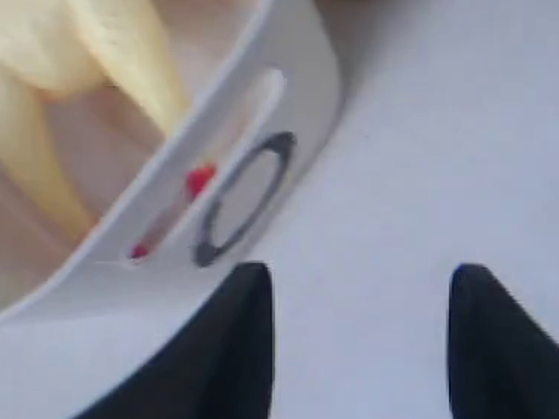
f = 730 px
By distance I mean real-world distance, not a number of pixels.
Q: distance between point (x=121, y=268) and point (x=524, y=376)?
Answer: Somewhere around 17.4 cm.
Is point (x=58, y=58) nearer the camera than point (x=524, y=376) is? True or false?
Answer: False
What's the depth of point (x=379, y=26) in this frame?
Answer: Around 35.0 cm.
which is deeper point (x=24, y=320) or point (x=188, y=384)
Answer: Point (x=24, y=320) is the more distant one.
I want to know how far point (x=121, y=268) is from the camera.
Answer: 23.9 cm.
